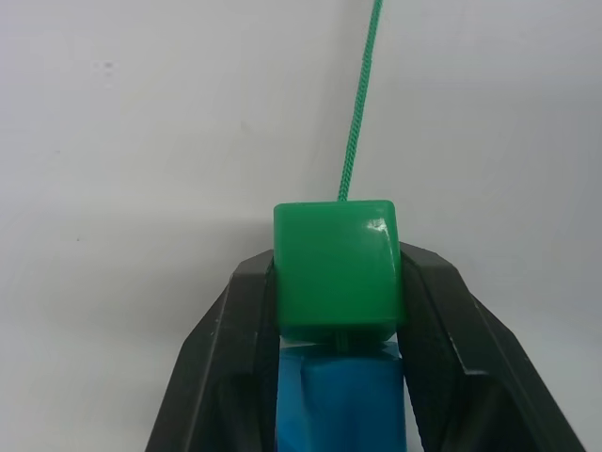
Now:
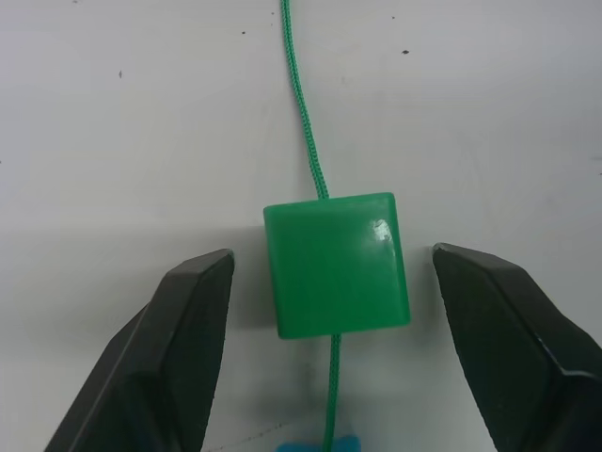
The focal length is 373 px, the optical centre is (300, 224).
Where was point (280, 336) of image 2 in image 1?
moved
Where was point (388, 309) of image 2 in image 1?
moved
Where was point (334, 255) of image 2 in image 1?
moved
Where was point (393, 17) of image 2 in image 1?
out of view
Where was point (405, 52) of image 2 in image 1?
out of view
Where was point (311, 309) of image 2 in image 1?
moved
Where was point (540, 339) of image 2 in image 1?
on the gripper
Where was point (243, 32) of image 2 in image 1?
out of view
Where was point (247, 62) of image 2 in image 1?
out of view
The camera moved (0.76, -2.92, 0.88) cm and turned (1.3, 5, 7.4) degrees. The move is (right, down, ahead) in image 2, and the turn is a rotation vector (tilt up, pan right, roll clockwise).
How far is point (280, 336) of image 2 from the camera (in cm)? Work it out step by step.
In image 1: it moved, so can't triangulate
Depth: about 8.1 cm
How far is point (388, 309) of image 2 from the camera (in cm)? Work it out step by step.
In image 1: it moved, so can't triangulate
Depth: about 8.2 cm
